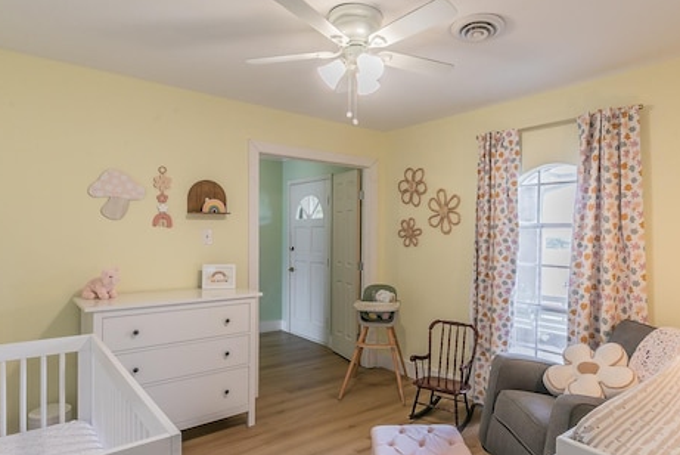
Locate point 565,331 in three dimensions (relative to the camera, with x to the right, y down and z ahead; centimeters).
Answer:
(159, 73, 288)

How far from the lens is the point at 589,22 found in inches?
76.4

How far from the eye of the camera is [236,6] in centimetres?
189

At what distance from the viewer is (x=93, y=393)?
1.92 metres

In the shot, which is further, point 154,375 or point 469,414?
point 469,414

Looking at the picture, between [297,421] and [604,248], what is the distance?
7.62ft

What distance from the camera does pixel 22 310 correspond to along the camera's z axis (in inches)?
98.5

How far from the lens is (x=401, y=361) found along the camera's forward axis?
3901mm

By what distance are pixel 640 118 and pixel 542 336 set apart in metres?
1.60

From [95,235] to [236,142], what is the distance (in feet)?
3.84

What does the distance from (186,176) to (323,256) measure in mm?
2173

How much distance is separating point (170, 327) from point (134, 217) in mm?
811

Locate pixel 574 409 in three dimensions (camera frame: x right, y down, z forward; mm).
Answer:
(974, 755, 1691)

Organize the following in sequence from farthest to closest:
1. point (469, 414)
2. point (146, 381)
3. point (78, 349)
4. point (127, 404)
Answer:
point (469, 414) > point (146, 381) > point (78, 349) > point (127, 404)

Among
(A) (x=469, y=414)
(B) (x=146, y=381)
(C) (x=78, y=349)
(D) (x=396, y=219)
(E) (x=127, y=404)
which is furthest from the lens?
(D) (x=396, y=219)

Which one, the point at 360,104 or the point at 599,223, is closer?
the point at 599,223

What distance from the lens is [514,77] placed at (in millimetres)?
2659

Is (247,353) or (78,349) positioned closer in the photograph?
(78,349)

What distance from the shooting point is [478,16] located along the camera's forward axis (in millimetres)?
1898

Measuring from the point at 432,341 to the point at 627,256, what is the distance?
1723mm

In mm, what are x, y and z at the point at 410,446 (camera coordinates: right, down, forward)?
(334, 1024, 1936)

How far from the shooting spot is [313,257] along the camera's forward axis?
5.11 m

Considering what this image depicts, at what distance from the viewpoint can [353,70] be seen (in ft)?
6.23
